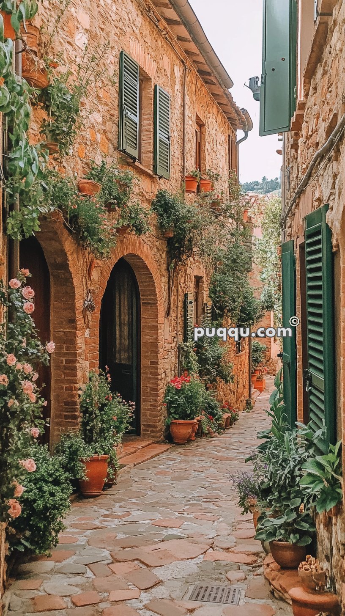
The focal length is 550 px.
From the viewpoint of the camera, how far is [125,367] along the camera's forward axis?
8867 millimetres

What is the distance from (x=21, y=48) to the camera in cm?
440

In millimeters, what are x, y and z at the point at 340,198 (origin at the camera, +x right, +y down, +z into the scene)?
(899, -583, 2924)

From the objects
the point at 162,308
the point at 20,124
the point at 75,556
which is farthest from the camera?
the point at 162,308

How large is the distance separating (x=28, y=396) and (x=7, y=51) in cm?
185

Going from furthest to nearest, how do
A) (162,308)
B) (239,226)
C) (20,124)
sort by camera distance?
(239,226) > (162,308) > (20,124)

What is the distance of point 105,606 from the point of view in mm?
3607

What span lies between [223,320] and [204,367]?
207 cm

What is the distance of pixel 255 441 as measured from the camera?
9203mm

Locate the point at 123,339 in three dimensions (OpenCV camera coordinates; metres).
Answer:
(-0.79, 0.52, 8.87)

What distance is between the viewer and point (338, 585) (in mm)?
2994

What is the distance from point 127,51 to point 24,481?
5774mm

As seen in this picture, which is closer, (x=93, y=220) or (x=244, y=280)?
(x=93, y=220)

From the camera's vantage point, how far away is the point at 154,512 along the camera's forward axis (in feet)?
17.9

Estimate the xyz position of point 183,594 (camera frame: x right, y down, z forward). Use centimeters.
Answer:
(8, 197, 377)

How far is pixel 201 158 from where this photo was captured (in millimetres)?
11320

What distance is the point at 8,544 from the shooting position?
399cm

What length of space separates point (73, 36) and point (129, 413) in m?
4.34

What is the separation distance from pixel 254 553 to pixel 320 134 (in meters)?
3.26

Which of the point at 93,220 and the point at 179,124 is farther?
the point at 179,124

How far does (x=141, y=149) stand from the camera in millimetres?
8227

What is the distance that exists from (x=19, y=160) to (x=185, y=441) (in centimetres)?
657

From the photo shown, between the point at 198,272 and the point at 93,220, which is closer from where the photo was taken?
the point at 93,220
